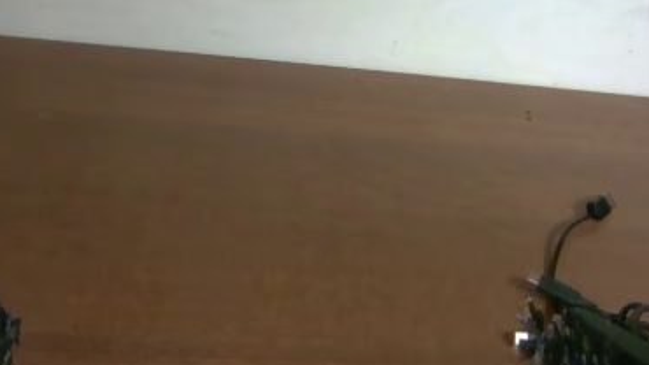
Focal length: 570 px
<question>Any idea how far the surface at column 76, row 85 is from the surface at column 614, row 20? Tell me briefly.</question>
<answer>~559 mm</answer>
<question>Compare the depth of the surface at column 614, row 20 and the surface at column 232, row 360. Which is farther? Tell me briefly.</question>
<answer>It's the surface at column 614, row 20.</answer>
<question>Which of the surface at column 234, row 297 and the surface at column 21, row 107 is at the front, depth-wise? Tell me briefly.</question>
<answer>The surface at column 234, row 297, it seems.</answer>
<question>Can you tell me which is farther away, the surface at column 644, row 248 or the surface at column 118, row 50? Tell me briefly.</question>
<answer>The farther one is the surface at column 118, row 50.</answer>
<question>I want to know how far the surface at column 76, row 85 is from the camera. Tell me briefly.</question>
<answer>506 mm from the camera.</answer>
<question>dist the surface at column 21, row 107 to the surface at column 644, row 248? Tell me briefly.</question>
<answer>The distance is about 498 mm.</answer>
